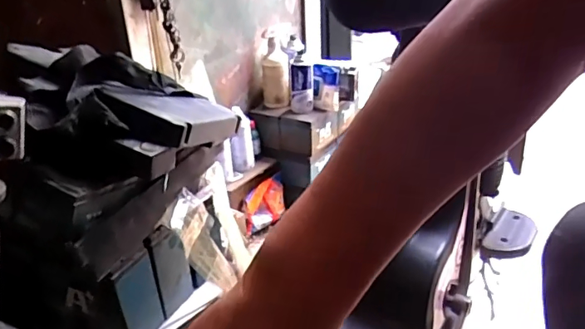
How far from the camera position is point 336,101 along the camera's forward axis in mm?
1373

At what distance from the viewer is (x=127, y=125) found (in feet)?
2.21

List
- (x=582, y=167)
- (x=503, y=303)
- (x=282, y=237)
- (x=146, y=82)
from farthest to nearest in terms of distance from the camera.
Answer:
1. (x=582, y=167)
2. (x=503, y=303)
3. (x=146, y=82)
4. (x=282, y=237)

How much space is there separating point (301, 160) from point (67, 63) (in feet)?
2.52

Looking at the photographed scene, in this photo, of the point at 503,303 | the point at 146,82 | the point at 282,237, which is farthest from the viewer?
the point at 503,303

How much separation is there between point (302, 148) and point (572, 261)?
3.040 ft

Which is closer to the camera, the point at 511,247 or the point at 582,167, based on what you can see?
the point at 511,247

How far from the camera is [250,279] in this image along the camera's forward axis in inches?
11.79

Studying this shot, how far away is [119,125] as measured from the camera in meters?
0.67

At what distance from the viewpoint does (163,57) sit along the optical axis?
1.04 metres

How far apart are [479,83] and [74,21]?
3.021 feet

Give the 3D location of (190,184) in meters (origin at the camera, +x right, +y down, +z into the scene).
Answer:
(-0.179, 0.036, 0.884)

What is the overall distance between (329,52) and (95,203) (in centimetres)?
88.1

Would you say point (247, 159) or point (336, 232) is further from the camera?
point (247, 159)

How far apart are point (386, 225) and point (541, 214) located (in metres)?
1.59

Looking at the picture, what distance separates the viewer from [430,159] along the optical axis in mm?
300

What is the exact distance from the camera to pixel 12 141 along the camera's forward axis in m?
0.22

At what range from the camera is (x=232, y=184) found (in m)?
1.27

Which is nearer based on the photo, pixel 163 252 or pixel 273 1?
pixel 163 252

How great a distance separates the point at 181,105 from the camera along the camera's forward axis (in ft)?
2.56

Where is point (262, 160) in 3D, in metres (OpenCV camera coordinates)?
(-0.084, -0.010, 1.391)

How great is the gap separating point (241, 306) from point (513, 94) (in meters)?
0.20

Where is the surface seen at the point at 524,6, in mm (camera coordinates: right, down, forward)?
(124, -85, 268)
